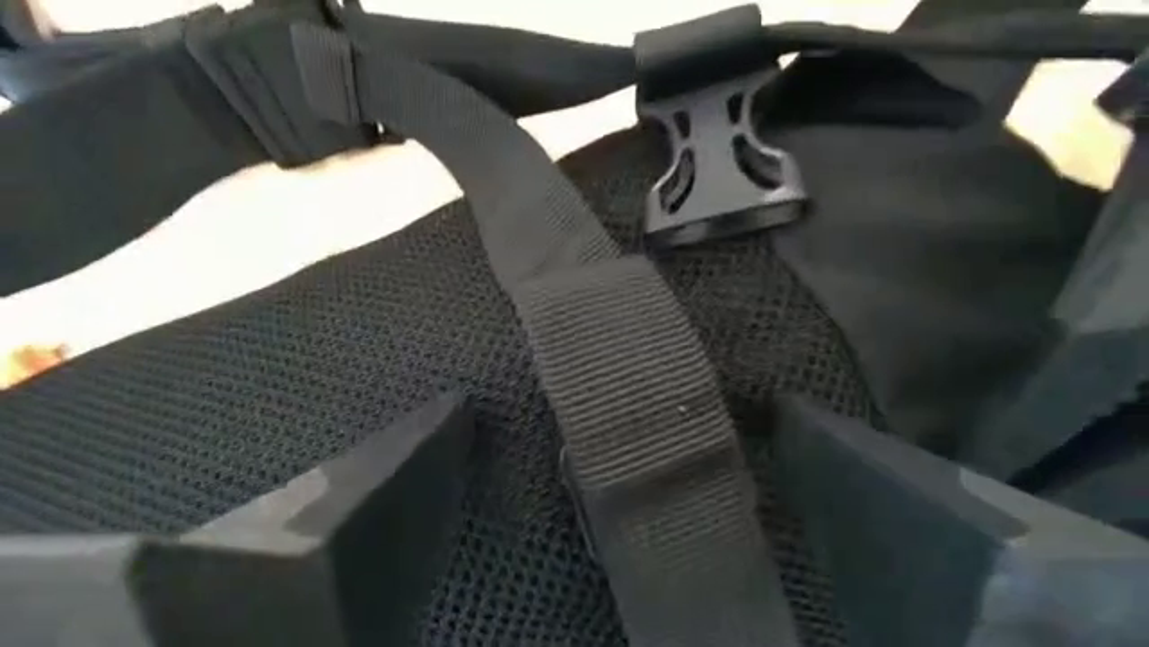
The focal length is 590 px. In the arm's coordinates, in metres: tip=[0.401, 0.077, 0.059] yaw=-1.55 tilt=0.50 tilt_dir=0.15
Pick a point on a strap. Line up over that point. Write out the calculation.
Strap: pixel (611, 342)
Spot straight below the gripper: (630, 425)
Error right in the image ~ -0.004 m
Error up in the image ~ 0.014 m
Image right, in the arm's axes = (cos(yaw), sin(yaw)) = (cos(-1.55), sin(-1.55)) = (0.021, -1.000)
Image up, in the arm's axes = (-sin(yaw), cos(yaw)) = (1.000, 0.021)
Move = error right * image right + error up * image up = -0.004 * (0.021, -1.000) + 0.014 * (1.000, 0.021) = (0.014, 0.004) m
Goal = tip + move = (0.401, 0.077) + (0.014, 0.004) = (0.415, 0.081) m
Length of the move = sqrt(0.014**2 + 0.004**2) = 0.015 m
Lined up to begin with (within 0.02 m)? 0.015 < 0.02, so yes
